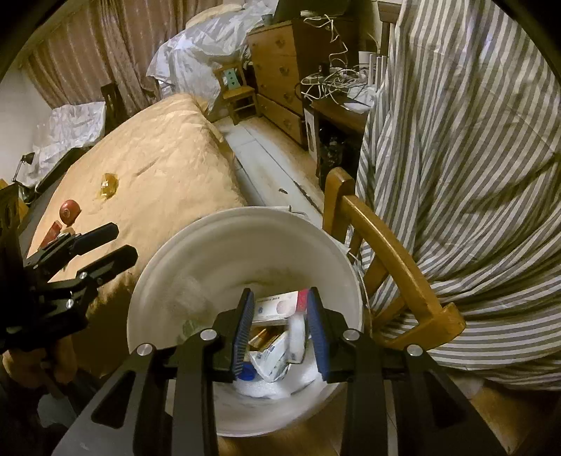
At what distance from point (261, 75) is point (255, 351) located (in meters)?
1.706

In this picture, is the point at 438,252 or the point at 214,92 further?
the point at 214,92

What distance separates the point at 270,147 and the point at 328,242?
4.222 ft

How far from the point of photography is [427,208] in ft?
1.461

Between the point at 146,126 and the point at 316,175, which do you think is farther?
the point at 316,175

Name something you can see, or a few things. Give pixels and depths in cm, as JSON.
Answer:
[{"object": "white bucket", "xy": [166, 280], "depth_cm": 24.7}, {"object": "crumpled amber wrapper", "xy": [108, 186], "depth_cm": 42.3}, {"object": "pink-and-white box", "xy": [277, 307], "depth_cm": 33.6}, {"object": "small chair", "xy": [240, 93], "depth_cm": 150.9}, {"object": "wooden chair", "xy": [386, 246], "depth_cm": 23.3}]

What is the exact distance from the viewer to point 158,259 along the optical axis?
0.239 metres

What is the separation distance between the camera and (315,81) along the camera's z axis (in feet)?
2.601

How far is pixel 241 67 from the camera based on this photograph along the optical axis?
4.810 feet

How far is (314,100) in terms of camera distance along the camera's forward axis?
2.614 ft

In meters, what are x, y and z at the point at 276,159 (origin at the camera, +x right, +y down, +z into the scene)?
(-0.024, -0.492, 1.257)

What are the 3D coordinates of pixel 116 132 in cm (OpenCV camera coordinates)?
(-100.7, -65.5, 91.3)

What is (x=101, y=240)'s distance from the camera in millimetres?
169

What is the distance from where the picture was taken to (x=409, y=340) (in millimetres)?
197

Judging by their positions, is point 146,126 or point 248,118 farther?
point 248,118

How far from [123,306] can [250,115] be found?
188.1cm

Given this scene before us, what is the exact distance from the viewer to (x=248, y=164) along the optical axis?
1270 millimetres

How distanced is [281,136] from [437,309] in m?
1.492
